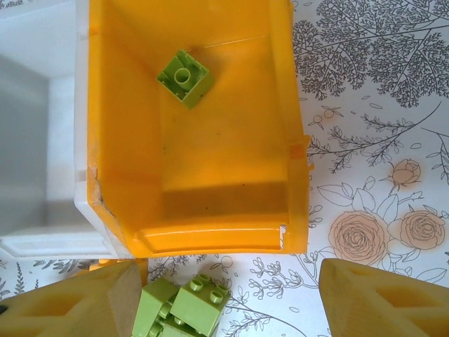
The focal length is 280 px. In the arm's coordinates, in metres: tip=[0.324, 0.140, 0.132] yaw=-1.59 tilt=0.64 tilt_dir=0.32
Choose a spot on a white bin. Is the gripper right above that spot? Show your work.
White bin: pixel (35, 140)
Where the gripper would land: (261, 244)
Offset right in the picture ≈ -0.206 m
Offset up in the picture ≈ 0.089 m
Picture right, in the arm's axes = (cos(yaw), sin(yaw)) = (cos(-1.59), sin(-1.59)) = (-0.019, -1.000)
Picture up, in the arm's axes = (-sin(yaw), cos(yaw)) = (1.000, -0.019)
Move = offset right × picture right + offset up × picture up = -0.206 × (-0.019, -1.000) + 0.089 × (1.000, -0.019) = (0.093, 0.204) m
Goal = tip + move = (0.324, 0.140) + (0.093, 0.204) = (0.417, 0.344) m
Distance to move = √(0.093² + 0.204²) = 0.224 m
Lined up (within 0.02 m)? 0.224 ≥ 0.02, so no
